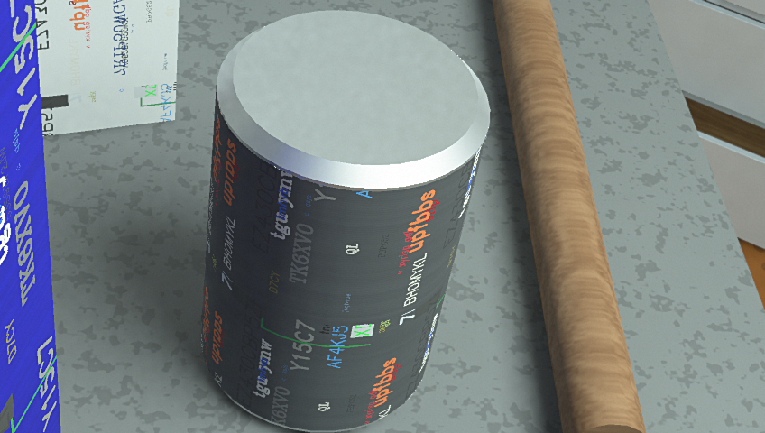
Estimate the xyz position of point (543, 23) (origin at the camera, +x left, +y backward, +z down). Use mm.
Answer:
(-67, -516, -80)

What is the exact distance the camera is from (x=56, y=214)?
43.4cm

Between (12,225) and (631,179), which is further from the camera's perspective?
(631,179)

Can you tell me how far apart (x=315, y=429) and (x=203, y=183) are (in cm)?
11.9

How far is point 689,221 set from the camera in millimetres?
479

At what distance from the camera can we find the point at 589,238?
0.426 meters

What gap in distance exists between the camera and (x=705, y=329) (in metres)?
0.438

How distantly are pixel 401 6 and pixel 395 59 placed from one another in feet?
0.721

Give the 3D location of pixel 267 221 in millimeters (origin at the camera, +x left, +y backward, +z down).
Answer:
(30, -324, 1)

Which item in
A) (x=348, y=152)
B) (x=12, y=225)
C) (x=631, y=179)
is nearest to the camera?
(x=12, y=225)

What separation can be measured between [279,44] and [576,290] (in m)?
0.135

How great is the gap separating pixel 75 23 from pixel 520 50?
0.178 meters

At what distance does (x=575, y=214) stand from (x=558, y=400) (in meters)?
0.074

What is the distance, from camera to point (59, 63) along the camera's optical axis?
1.445 ft

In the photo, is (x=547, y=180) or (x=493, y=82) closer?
(x=547, y=180)

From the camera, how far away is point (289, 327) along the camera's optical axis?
1.138 ft

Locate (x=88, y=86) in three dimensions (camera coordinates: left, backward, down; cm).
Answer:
(10.7, -45.2, -4.7)

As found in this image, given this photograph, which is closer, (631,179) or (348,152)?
(348,152)

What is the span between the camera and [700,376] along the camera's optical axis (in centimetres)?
42.2

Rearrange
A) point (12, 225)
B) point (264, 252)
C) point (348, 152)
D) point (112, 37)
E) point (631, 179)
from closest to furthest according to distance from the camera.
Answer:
point (12, 225)
point (348, 152)
point (264, 252)
point (112, 37)
point (631, 179)

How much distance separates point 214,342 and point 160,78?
0.127 meters

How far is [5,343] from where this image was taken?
0.239 metres

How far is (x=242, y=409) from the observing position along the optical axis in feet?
1.264
